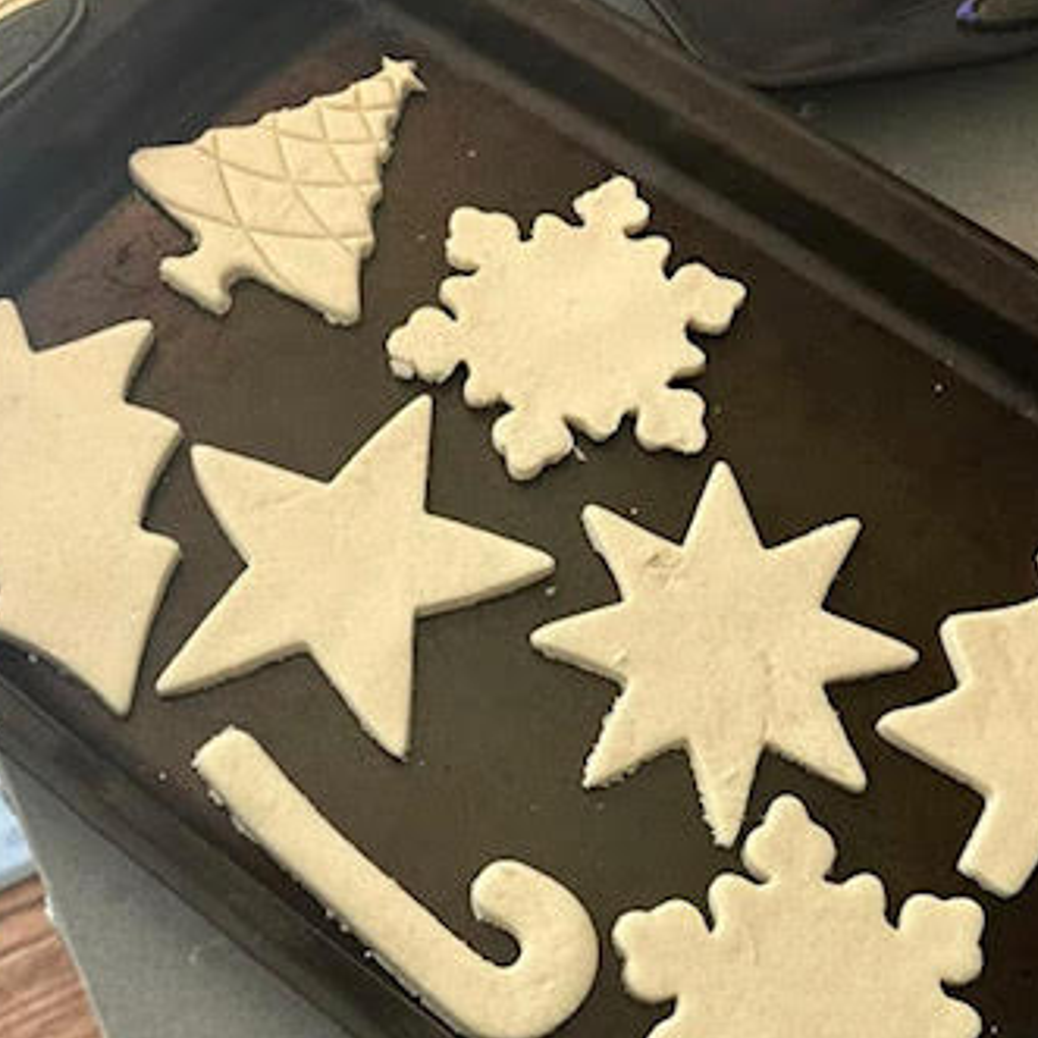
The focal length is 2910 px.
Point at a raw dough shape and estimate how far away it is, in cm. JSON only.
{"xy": [45, 490], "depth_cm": 71.8}
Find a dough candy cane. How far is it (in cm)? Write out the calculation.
Pixel: (412, 923)
Edge pixels: (192, 763), (575, 1008)
Apparent size = sqrt((575 - 192)**2 + (1008 - 763)**2) = 455 px
Actual size ~ 10.4 cm
Depth = focal length * actual size / apparent size = 2910 * 10.4 / 455 = 66.5 cm
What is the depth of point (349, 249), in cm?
76.1
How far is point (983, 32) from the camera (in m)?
0.802
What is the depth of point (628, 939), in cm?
66.9
